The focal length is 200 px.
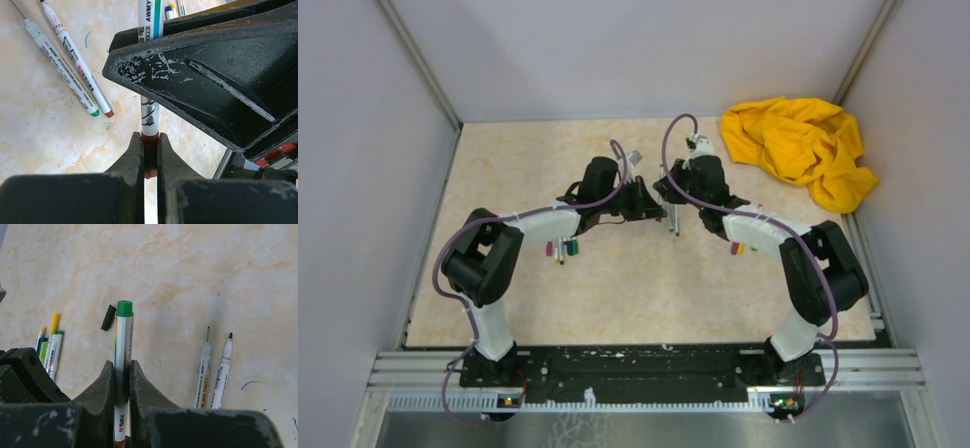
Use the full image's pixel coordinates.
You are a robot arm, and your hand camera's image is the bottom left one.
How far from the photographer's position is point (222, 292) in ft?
0.82

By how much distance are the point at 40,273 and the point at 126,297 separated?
0.831 ft

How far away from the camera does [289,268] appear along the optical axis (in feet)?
0.74

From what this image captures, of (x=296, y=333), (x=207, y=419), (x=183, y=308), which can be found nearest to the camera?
(x=207, y=419)

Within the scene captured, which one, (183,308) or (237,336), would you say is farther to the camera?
(183,308)

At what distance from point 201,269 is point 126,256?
0.13 metres

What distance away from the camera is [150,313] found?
289 millimetres

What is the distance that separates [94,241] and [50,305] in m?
0.15

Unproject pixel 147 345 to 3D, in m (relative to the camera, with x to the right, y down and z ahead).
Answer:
(-0.002, 0.013, 0.282)

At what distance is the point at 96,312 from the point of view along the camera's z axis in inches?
13.22

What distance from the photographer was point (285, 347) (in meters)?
0.21

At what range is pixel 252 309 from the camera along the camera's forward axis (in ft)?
0.77

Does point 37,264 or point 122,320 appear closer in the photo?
point 122,320

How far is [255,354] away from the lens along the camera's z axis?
224 mm

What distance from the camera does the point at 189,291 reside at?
0.886 ft

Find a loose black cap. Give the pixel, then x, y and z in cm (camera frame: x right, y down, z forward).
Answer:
(108, 317), at (-6.3, -2.9, 31.0)

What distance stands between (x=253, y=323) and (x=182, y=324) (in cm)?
7.9

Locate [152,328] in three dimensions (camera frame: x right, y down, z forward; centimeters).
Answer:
(0.5, -1.1, 28.3)
